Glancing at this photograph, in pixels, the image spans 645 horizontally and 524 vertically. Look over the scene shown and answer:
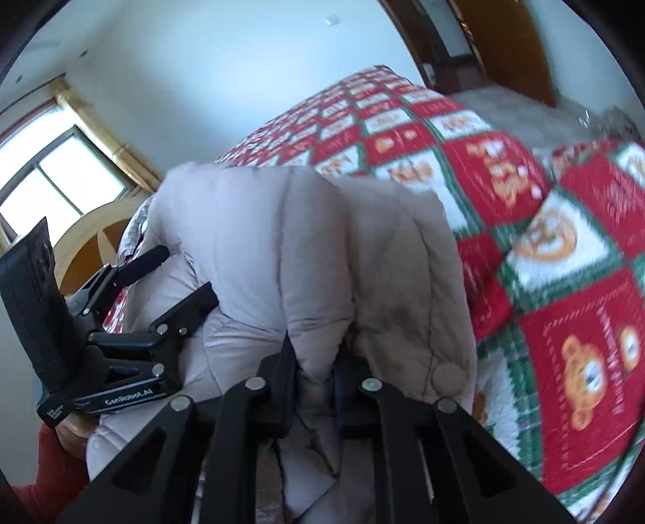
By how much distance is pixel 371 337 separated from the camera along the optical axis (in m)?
0.103

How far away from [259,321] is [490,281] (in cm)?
13.6

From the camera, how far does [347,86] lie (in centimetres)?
67.7

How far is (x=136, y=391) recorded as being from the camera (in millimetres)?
90

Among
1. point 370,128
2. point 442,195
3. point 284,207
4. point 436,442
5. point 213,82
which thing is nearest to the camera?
point 436,442

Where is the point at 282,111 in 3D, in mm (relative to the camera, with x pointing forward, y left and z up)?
(1801, 277, 1420)

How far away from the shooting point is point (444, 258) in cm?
10.2

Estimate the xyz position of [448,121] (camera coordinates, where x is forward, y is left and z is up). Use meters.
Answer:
(0.257, -0.184, 0.213)

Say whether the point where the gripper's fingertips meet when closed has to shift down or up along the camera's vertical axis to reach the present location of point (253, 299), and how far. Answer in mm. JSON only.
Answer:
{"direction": "up", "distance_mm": 25}

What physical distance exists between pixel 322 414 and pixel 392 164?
26.6 cm

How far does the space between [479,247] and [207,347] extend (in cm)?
18.5

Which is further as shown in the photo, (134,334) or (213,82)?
(213,82)

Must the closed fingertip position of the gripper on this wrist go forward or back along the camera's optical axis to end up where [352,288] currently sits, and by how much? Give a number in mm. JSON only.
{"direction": "back", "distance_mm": 22}

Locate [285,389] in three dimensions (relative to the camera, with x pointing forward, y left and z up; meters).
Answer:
(0.074, 0.009, -0.037)

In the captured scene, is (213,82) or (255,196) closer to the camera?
(255,196)

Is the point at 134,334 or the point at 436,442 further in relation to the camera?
the point at 134,334

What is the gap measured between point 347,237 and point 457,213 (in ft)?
0.406

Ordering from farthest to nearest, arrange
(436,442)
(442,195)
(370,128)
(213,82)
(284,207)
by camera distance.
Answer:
1. (213,82)
2. (370,128)
3. (442,195)
4. (284,207)
5. (436,442)

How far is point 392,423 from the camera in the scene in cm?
5.7

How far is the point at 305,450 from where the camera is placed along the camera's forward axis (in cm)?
7.9

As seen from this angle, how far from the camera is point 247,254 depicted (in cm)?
11.1

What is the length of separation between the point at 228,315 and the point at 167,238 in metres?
0.084

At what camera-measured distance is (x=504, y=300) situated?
0.109 metres

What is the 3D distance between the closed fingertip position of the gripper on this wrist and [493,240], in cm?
14.0

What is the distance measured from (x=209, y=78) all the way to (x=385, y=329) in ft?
7.912

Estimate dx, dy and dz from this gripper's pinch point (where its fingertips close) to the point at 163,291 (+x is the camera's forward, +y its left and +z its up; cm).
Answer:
(2.1, 10.7, 2.5)

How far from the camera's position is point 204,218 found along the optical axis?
127 mm
